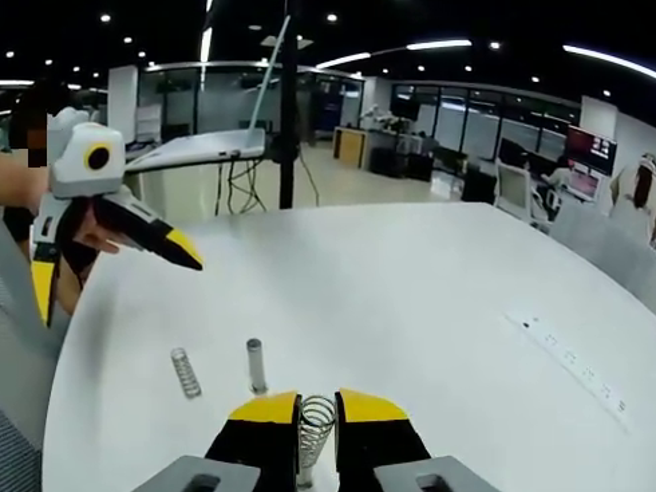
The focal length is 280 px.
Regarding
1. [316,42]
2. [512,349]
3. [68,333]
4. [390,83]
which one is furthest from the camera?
[390,83]

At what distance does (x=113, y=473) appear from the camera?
4.35 inches

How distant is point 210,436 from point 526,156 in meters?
2.491

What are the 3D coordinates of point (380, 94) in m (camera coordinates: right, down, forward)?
(1.225, -3.416, 5.691)

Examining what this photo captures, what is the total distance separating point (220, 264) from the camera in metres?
0.401

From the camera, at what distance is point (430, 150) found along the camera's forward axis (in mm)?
5299

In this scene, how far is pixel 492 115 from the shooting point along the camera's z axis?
4626 mm

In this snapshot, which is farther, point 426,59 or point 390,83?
point 390,83

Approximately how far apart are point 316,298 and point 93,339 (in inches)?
11.11

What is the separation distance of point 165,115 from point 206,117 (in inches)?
34.47

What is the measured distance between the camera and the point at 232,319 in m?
0.298

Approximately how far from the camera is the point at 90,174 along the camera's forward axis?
0.168m

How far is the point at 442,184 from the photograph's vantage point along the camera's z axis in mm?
4862

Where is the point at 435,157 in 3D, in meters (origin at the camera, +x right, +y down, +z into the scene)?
(2.212, -1.829, 5.347)

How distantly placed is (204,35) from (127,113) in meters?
2.053

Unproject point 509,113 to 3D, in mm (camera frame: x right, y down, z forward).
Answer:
(3611, -2683, 4340)

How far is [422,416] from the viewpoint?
0.680ft

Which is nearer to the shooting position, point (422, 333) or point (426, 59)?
point (422, 333)

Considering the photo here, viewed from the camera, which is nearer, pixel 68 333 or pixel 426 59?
pixel 68 333

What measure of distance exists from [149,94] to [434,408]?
6.312 metres

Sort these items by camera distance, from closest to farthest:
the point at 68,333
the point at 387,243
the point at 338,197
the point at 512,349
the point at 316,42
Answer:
the point at 68,333, the point at 512,349, the point at 387,243, the point at 338,197, the point at 316,42

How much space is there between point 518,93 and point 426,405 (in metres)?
6.212

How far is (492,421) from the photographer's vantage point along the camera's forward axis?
19.7 centimetres
